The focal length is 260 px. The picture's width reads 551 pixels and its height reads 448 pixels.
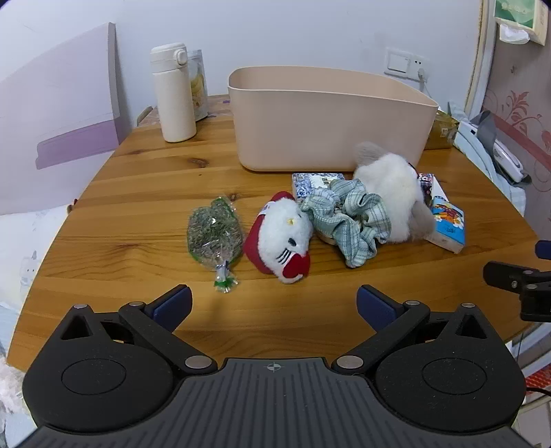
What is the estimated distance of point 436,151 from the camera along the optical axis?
16.93 inches

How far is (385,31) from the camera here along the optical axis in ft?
1.777

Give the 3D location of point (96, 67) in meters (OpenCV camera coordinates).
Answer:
(-0.480, -0.427, 0.470)

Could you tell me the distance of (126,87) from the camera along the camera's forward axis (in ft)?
1.927

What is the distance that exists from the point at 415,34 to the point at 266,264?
32.84 inches

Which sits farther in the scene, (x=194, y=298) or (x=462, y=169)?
(x=462, y=169)

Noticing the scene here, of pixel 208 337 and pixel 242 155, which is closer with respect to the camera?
pixel 208 337

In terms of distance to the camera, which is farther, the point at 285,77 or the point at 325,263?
the point at 285,77

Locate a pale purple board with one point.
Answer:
(58, 114)

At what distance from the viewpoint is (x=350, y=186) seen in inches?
9.31

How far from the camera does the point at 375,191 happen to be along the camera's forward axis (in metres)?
0.238

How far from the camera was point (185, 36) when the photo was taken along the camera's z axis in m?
0.523

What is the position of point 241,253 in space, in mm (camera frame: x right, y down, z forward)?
(-31, 26, 242)

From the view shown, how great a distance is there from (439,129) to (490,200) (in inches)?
6.62

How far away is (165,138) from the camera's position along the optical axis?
424 mm

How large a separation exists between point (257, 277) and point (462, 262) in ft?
0.740

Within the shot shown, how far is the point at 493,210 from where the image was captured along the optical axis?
0.301 m

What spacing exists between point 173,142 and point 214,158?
11.6cm
